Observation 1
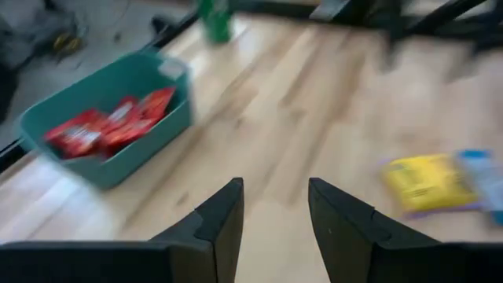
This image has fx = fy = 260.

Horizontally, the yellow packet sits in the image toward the right.
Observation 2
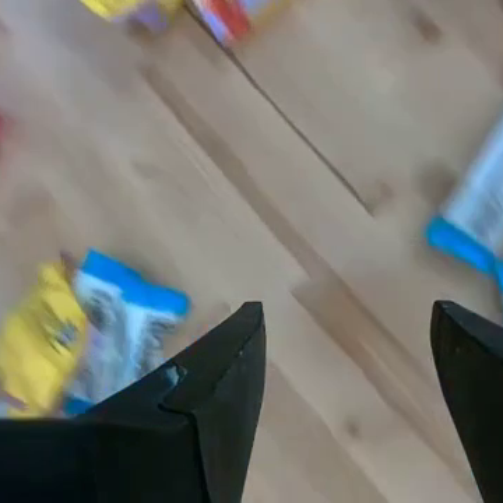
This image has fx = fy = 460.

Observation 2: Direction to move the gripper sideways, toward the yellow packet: left.
